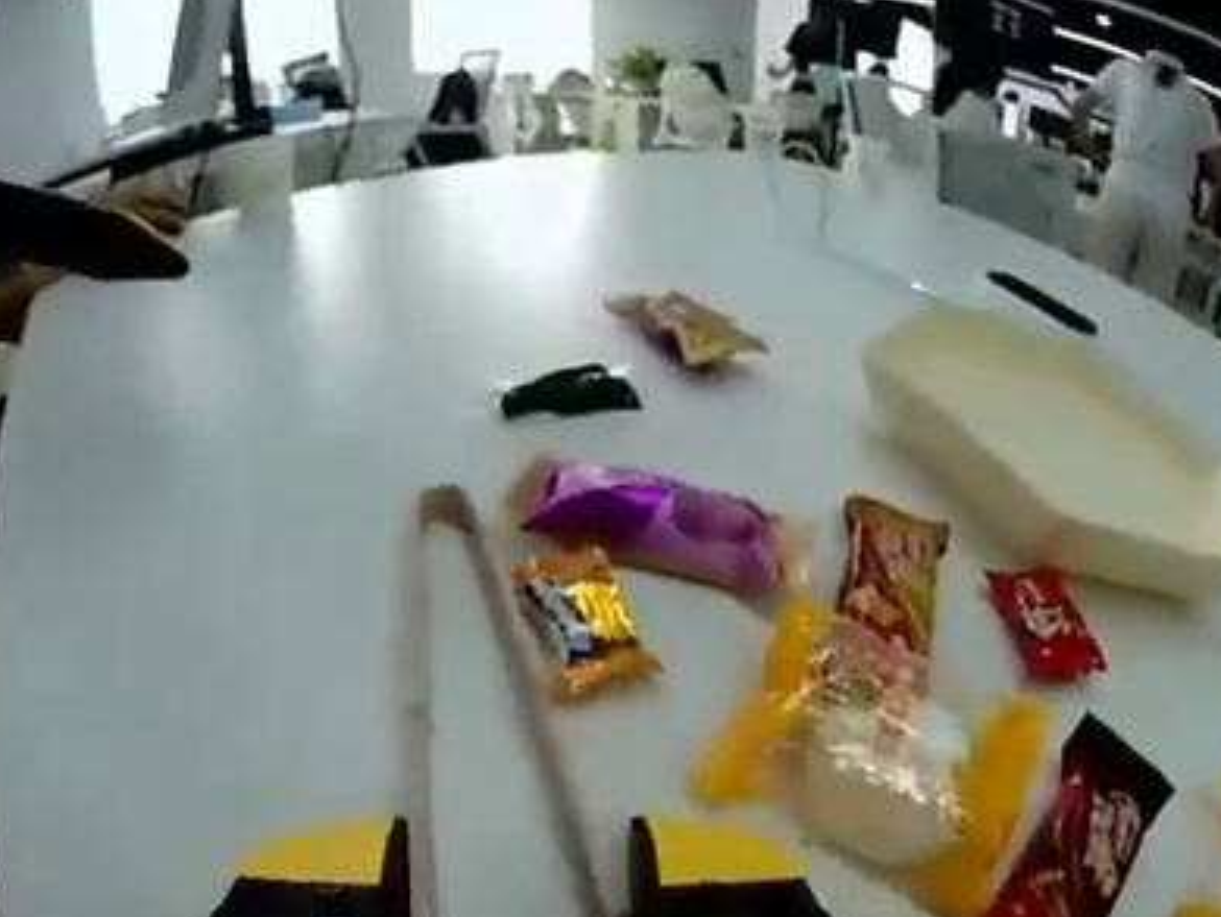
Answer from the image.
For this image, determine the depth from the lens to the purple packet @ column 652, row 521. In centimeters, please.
It's about 17.3 cm away.
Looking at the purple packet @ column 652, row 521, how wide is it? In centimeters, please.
Close to 2.6 cm.
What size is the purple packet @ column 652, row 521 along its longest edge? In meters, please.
Around 0.085 m long.
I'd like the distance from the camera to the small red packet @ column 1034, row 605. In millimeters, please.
I'd estimate 149 mm.
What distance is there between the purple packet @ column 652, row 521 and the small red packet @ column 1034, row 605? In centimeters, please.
It comes to 11.9 cm.
